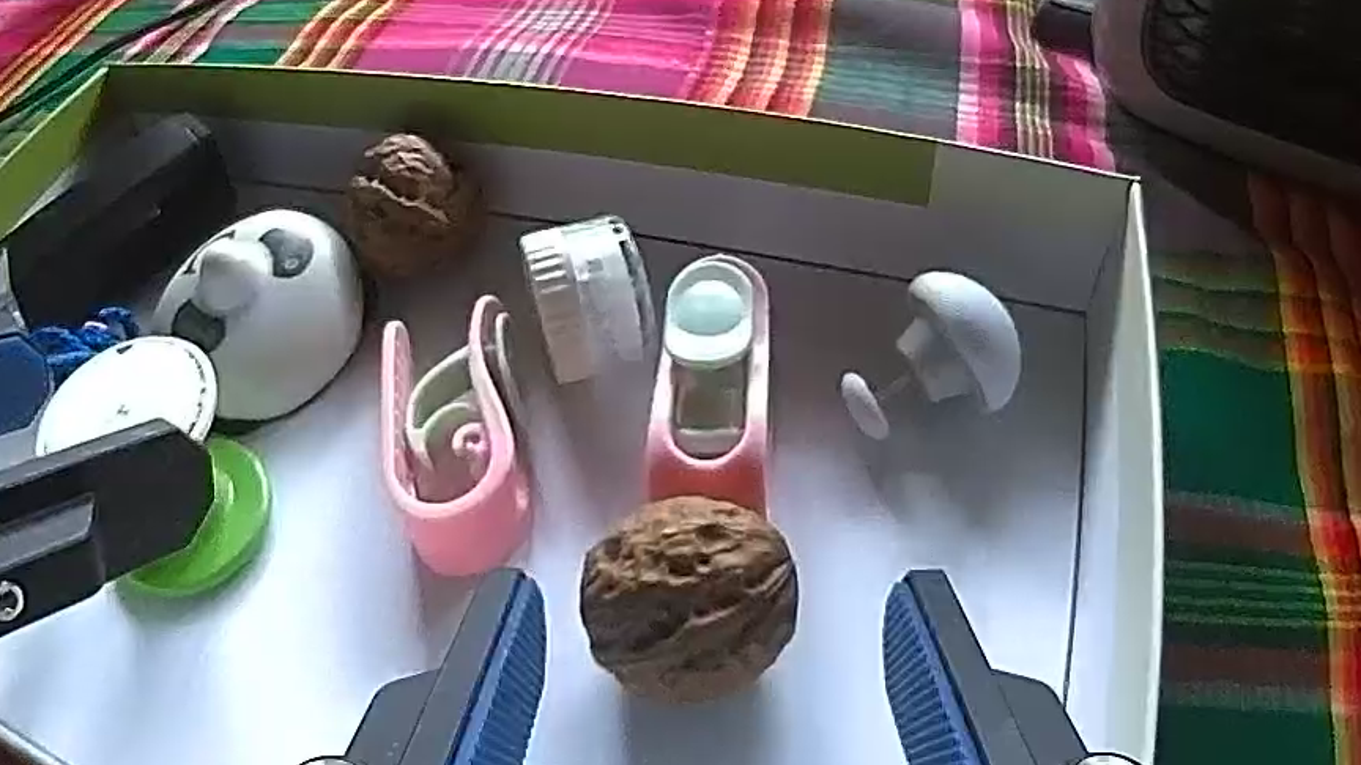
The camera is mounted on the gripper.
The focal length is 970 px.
How far is the pink holder at (454, 473) from me, looking through this camera? -> 15.0cm.
How far is the walnut at (690, 600) from me, looking through this camera? -> 12.2cm.
Give your best guess for how wide the walnut at (690, 600) is. -> 2.9cm.
